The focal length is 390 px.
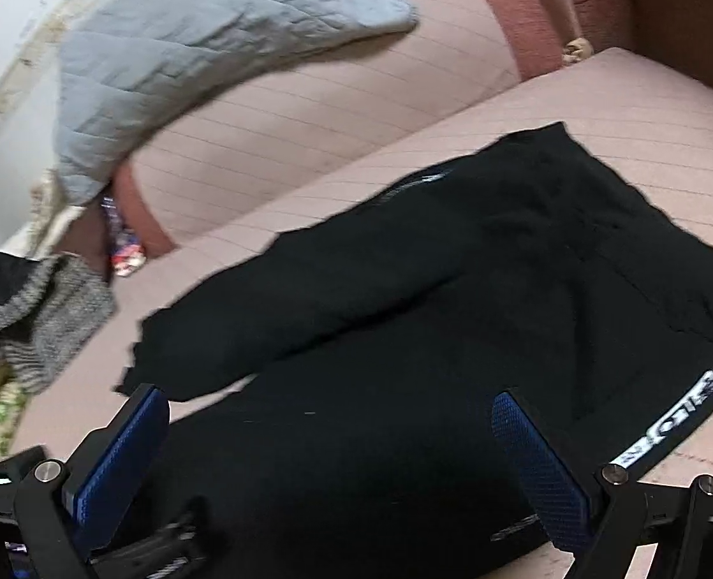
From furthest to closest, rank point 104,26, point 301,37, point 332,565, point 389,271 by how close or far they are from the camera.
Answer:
point 104,26 → point 301,37 → point 389,271 → point 332,565

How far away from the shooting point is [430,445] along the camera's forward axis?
19.4 cm

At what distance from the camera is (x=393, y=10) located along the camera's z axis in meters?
0.424

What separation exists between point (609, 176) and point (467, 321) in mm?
168

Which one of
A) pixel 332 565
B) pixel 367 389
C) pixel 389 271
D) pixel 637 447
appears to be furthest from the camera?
pixel 389 271

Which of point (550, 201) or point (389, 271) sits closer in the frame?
point (550, 201)

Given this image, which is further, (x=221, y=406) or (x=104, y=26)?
(x=104, y=26)

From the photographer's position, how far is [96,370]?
0.446 metres

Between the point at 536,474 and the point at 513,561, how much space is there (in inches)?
4.17

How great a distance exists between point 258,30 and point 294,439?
1.608ft

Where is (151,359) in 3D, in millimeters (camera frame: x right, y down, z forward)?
(-220, 78, 376)

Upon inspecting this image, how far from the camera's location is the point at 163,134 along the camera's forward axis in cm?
55.2

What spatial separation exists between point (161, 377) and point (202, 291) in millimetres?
109

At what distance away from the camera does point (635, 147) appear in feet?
0.916

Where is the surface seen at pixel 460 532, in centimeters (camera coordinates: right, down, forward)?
(5.1, 11.5, 15.5)

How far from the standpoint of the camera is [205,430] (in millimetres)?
278

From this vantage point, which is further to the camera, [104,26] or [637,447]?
[104,26]

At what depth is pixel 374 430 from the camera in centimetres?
21.6

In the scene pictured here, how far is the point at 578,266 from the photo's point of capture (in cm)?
20.4

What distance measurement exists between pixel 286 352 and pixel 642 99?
18.27 inches

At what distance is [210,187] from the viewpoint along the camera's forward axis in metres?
0.573

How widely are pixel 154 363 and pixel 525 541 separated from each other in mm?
374

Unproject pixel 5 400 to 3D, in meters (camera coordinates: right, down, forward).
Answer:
(-0.596, 0.203, 0.447)
